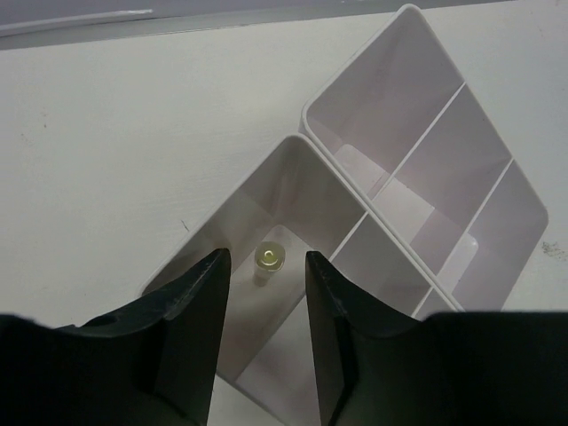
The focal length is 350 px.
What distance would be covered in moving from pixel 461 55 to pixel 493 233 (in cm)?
18.8

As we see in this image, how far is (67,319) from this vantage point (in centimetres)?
24.4

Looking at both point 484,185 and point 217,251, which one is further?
point 484,185

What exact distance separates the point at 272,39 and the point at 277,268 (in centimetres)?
21.7

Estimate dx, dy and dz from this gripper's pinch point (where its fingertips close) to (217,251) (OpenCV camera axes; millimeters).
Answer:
(-20, -3, -7)

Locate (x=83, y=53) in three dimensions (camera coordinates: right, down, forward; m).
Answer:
(-0.176, -0.147, 0.307)

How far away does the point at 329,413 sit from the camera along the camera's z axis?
0.08m

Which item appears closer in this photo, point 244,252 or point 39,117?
point 244,252

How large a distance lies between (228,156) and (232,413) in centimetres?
19.1

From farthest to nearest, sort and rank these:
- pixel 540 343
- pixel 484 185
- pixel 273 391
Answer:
pixel 273 391
pixel 484 185
pixel 540 343

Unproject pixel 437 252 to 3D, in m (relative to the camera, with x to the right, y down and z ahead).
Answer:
(0.123, 0.027, 0.270)

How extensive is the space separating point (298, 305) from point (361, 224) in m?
0.11

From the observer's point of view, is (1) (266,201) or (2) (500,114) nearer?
(1) (266,201)

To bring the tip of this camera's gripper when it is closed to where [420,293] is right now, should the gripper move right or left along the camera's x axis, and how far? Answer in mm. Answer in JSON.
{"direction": "right", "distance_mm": 78}

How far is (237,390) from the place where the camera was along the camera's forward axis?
23.7 centimetres

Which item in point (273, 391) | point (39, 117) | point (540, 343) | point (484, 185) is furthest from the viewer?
point (39, 117)

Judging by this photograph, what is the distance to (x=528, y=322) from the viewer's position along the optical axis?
33 mm

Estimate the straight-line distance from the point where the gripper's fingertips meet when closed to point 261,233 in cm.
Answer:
10.2

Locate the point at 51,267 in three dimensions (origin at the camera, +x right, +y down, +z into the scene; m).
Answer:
(-0.169, 0.036, 0.253)

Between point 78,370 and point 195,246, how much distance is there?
0.312 feet

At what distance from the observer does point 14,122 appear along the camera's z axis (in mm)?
283

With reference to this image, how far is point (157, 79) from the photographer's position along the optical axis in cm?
30.4

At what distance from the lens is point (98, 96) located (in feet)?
0.97

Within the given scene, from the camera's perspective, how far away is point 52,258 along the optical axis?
255mm

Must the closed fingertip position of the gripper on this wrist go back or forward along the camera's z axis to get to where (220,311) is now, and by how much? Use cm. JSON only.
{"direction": "back", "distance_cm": 2.3}

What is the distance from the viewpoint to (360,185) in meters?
0.28

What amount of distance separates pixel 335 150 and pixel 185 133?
12.7 cm
